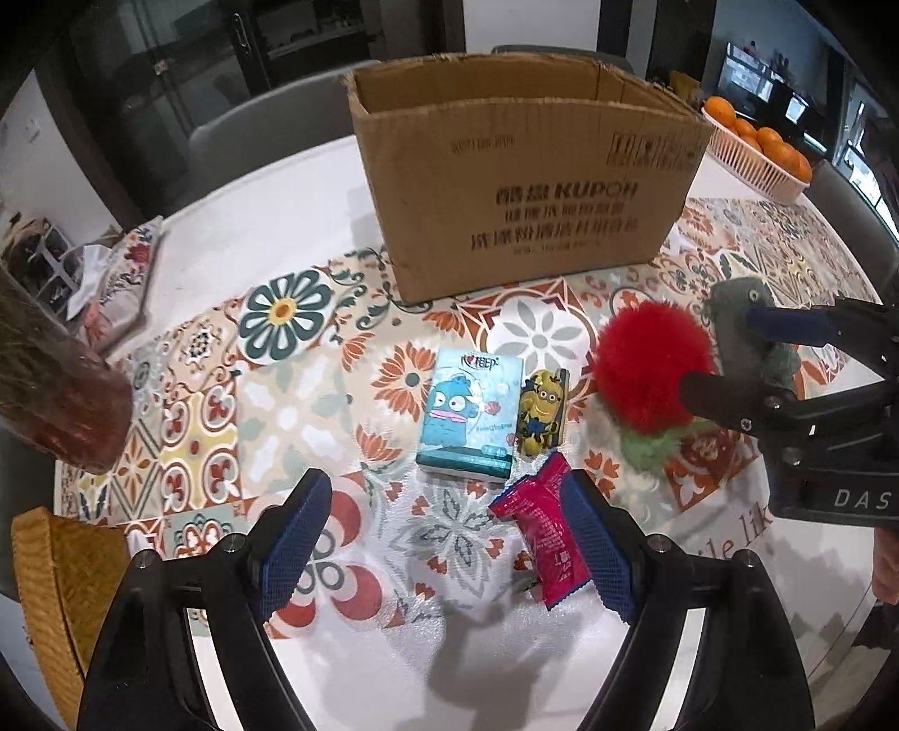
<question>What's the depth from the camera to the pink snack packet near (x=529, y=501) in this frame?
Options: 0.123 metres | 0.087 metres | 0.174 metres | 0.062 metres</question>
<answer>0.174 metres</answer>
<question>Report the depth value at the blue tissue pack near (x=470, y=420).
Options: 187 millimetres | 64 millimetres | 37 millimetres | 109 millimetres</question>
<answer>187 millimetres</answer>
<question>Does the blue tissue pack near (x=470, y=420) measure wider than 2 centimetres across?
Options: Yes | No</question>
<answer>Yes</answer>
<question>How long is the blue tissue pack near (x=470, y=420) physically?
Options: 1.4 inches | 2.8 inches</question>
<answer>2.8 inches</answer>
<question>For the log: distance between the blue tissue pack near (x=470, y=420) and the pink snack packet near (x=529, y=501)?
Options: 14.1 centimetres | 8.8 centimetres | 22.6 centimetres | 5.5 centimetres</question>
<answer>5.5 centimetres</answer>
